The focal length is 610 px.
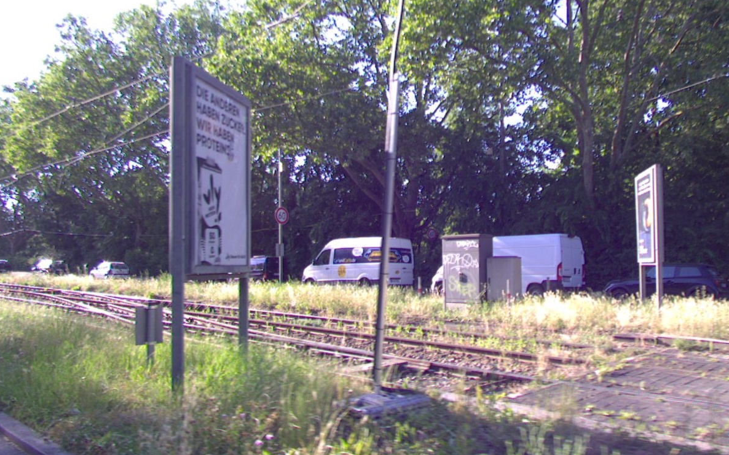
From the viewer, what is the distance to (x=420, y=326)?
14.3 meters

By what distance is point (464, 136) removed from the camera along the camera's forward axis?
2911 cm

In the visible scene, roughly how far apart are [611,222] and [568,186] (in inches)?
109

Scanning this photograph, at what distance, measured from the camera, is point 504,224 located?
98.8ft

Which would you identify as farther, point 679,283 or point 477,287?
point 679,283

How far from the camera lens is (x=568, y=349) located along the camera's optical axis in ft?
34.6

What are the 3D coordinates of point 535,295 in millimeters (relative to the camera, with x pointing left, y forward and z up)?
(-4191, 14538, -1599)

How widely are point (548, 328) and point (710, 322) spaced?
3.04 metres

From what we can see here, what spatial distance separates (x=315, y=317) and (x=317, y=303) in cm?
68

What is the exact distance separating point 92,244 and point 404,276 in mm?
46826

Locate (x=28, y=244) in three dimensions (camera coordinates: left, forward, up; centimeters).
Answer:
(3921, 7774, -207)

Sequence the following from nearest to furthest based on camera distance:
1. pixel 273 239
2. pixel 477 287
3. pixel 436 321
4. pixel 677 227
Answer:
1. pixel 436 321
2. pixel 477 287
3. pixel 677 227
4. pixel 273 239

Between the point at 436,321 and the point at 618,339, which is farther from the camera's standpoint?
the point at 436,321

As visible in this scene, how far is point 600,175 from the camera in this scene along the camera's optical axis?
26.2 meters

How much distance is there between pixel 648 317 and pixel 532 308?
2.82 m

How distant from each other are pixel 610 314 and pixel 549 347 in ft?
7.15

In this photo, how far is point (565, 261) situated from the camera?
67.6 feet

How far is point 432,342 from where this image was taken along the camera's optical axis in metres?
12.0

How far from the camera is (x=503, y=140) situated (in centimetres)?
3036

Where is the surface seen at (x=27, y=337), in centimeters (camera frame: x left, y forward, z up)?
(463, 910, -149)

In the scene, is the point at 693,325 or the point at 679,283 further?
the point at 679,283

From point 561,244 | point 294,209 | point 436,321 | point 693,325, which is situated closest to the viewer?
point 693,325

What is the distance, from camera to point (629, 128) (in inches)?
1054
